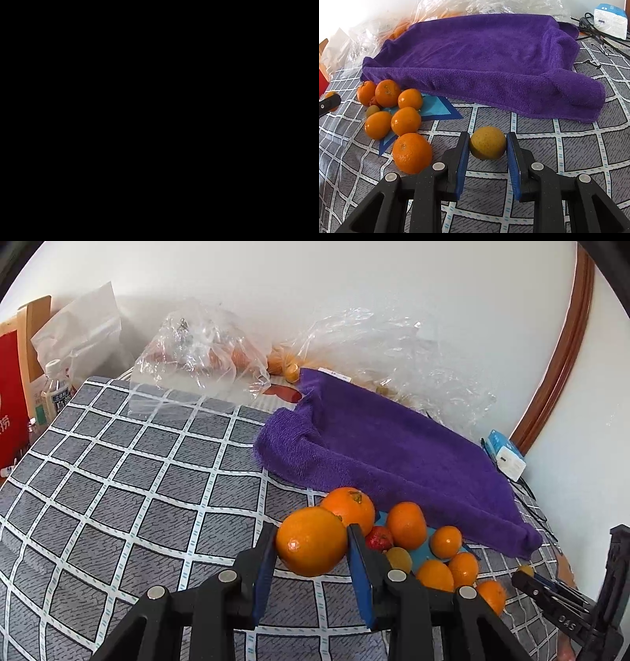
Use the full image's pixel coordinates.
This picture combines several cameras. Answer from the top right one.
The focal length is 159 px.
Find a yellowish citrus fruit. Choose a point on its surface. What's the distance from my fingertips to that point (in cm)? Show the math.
Where the fingertips would meet: pixel (489, 139), depth: about 12.9 cm
Yellowish citrus fruit: pixel (488, 143), depth: about 10.3 cm
Forward = object depth - fingertip depth = 10.3 - 12.9 = -2.6 cm
Right of the fingertips: about -0.1 cm
Down from the fingertips: about -0.5 cm
Total distance = sqrt(forward^2 + right^2 + down^2) = sqrt((-2.6)^2 + (-0.1)^2 + (-0.5)^2) = 2.6 cm
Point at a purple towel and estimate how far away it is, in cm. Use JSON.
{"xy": [485, 60], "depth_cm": 23.4}
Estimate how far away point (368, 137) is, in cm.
16.2
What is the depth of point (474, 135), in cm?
11.1
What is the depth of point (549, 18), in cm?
26.1
